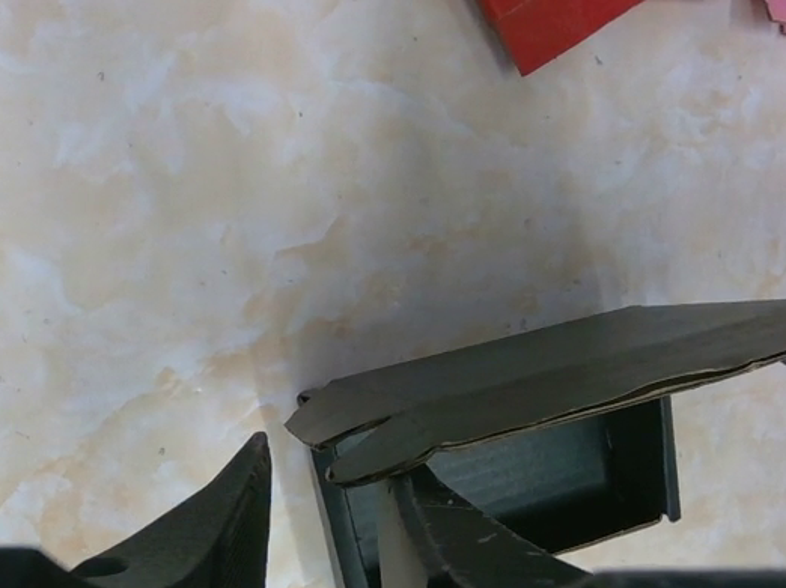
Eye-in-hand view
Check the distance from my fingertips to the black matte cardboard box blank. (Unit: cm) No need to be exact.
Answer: About 5 centimetres straight-line.
